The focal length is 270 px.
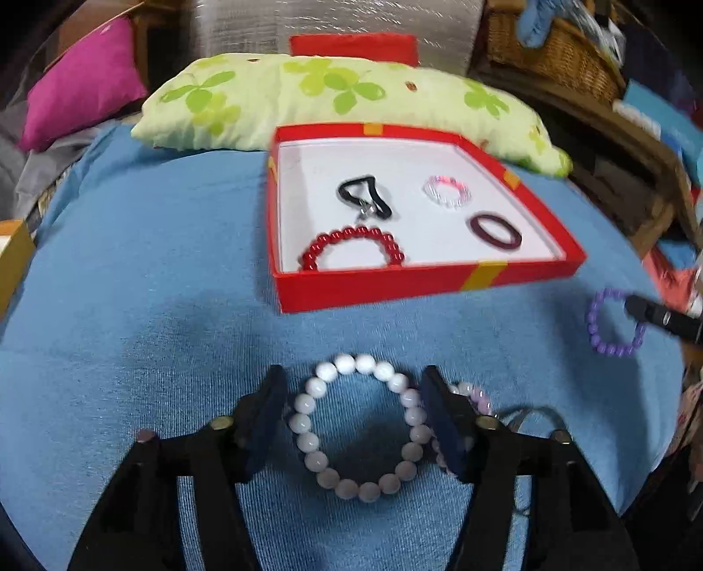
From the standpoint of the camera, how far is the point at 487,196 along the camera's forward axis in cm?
25.6

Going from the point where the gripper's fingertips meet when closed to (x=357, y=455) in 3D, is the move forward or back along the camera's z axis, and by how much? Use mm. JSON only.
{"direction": "back", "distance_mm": 24}

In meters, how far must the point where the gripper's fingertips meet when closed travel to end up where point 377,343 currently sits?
0.022

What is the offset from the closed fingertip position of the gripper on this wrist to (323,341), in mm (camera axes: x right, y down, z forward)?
(-14, -13, 10)

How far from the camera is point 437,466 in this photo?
105 mm

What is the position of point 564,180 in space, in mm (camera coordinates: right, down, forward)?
(502, -285, 440)

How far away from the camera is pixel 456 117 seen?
312 mm

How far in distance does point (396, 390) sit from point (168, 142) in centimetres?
41.3

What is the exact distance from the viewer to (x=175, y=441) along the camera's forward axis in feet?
0.215

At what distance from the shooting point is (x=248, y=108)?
264 millimetres

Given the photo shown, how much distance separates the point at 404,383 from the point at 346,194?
15.8cm

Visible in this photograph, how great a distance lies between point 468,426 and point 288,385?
3.32 inches

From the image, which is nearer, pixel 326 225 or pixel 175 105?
pixel 326 225

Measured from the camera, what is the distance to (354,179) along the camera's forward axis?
229 millimetres

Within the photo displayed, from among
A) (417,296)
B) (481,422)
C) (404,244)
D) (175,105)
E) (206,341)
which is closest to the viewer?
(481,422)

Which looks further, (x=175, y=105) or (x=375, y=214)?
(x=175, y=105)

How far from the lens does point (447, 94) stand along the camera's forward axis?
303mm

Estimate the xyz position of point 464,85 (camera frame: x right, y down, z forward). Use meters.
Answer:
(0.185, -0.352, 0.306)

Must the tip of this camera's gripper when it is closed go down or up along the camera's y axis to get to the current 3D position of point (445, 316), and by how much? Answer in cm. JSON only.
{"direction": "up", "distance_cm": 2.6}

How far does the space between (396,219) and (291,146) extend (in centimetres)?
19.1

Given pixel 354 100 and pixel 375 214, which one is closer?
pixel 375 214

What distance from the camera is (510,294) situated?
0.173 m

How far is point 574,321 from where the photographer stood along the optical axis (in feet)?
0.539

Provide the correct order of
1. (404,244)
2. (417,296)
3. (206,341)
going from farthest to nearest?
1. (404,244)
2. (417,296)
3. (206,341)

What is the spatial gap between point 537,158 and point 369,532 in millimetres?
566

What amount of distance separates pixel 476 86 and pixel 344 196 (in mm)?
371

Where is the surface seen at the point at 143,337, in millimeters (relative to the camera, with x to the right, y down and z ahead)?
(-126, 22, 127)
